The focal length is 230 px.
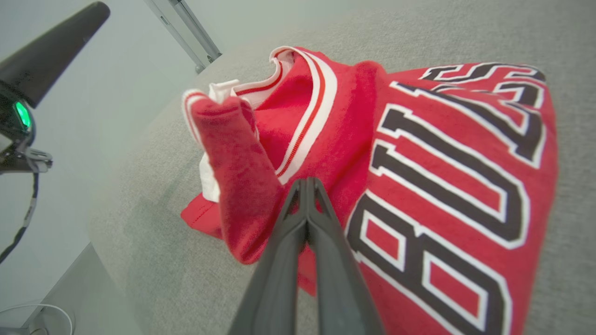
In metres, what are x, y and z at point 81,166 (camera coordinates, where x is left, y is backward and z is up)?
(0.793, -0.814, 0.003)

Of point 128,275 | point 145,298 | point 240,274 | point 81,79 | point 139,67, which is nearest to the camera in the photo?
point 240,274

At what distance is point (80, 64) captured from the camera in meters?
0.741

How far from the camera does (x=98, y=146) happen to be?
2.742 feet

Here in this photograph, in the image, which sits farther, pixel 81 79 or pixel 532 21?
pixel 81 79

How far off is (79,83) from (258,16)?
2.156ft

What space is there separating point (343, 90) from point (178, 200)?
0.196m

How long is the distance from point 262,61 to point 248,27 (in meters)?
0.647

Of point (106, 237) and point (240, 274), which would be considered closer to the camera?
point (240, 274)

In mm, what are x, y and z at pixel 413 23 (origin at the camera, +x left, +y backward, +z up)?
(-129, -251, 161)

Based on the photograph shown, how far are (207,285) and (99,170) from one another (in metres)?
0.978

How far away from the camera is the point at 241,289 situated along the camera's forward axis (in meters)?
0.152

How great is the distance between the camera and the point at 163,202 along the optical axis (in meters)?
0.251

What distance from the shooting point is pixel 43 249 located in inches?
30.30

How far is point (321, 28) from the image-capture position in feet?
1.183

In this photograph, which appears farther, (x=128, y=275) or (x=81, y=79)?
(x=81, y=79)

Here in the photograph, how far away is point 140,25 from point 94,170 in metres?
0.579

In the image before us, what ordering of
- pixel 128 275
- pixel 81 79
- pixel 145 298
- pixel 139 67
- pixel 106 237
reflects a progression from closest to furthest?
pixel 145 298
pixel 128 275
pixel 106 237
pixel 81 79
pixel 139 67

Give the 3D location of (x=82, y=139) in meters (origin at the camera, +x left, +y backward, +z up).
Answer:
(0.771, -0.794, 0.102)

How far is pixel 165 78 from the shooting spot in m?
0.956

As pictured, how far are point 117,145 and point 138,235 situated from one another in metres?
0.843

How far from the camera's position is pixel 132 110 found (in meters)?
0.891

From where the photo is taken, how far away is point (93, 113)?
0.800m
